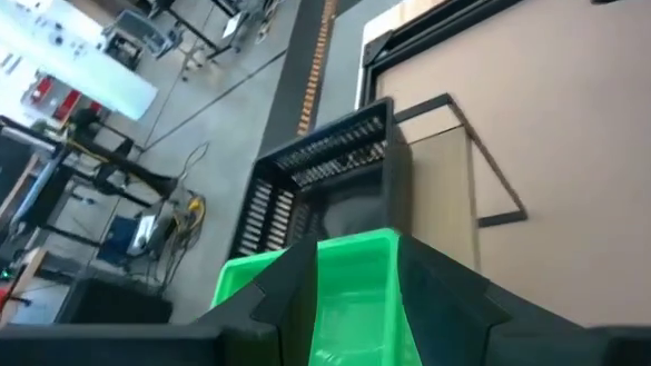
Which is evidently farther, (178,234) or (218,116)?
(218,116)

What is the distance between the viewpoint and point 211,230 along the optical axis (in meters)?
2.630

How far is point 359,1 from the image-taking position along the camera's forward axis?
2.699 meters

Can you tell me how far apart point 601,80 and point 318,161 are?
0.987ft

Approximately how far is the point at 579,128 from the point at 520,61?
128 mm

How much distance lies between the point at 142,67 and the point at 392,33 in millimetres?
5610

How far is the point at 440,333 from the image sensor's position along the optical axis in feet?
0.247

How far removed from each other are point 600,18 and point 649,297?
0.305m

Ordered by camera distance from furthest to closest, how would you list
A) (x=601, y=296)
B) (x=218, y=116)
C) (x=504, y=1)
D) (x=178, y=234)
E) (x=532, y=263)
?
1. (x=218, y=116)
2. (x=178, y=234)
3. (x=504, y=1)
4. (x=532, y=263)
5. (x=601, y=296)

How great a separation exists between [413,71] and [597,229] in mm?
354

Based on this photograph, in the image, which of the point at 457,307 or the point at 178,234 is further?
the point at 178,234

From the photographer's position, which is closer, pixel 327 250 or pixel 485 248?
pixel 327 250

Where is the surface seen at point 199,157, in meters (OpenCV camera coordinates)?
(-1.194, -0.242, 3.417)

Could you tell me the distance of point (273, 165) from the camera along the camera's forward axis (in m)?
0.334

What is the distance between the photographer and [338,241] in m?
0.215

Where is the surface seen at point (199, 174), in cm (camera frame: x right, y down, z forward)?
(-113.2, -7.9, 323.9)

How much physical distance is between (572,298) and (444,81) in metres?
0.326

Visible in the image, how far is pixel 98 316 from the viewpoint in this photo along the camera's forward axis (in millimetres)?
2137

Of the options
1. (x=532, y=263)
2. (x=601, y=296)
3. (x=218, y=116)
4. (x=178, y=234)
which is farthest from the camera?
(x=218, y=116)

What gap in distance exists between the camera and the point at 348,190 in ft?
1.029

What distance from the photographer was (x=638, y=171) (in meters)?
0.304

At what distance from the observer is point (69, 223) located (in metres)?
3.708

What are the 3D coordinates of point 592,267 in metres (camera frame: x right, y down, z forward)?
(0.220, 0.070, 0.293)
